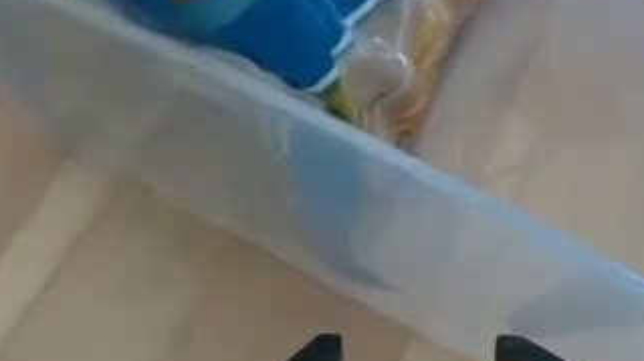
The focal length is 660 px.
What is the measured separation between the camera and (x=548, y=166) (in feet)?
0.546

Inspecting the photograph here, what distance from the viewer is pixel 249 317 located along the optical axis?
0.491 ft

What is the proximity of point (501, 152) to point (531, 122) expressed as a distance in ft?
0.042

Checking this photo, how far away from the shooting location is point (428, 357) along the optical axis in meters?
0.146

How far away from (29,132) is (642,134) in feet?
0.520

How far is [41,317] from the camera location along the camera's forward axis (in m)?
0.149

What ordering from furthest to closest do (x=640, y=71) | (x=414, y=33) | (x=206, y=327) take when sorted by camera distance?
(x=640, y=71)
(x=206, y=327)
(x=414, y=33)

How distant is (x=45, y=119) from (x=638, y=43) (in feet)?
0.524

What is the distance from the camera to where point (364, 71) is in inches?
4.52

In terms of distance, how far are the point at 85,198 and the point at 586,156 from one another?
0.416 feet

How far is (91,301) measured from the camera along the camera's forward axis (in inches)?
5.94

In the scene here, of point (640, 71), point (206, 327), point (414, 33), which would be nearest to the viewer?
point (414, 33)

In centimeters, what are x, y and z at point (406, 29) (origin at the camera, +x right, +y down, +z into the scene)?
(1.6, -2.8, 12.5)

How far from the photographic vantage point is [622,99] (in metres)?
0.175

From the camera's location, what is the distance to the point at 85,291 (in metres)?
0.152

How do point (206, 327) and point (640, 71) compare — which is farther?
point (640, 71)

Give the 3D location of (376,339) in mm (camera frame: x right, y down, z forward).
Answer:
(13, 37, 147)

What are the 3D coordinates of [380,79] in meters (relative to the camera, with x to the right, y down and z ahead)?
(0.011, -0.018, 0.120)

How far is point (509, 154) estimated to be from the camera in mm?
168

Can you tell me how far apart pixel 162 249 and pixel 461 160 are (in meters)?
0.077

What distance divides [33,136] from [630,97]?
6.16 inches
